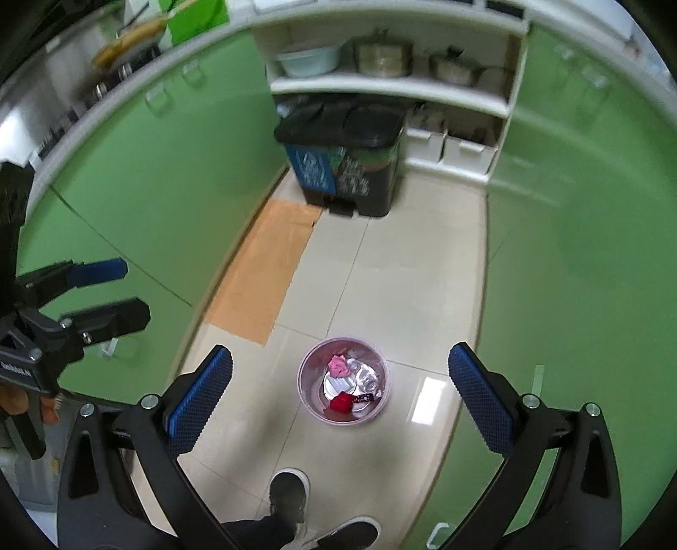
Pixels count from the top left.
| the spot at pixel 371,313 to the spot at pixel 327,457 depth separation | 197 mm |
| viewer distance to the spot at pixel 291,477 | 585 mm |
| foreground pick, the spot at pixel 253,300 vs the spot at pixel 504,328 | the spot at pixel 504,328 |
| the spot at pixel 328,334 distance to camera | 807 mm |
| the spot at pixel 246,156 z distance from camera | 883 mm |
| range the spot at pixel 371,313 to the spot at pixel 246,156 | 738 mm |
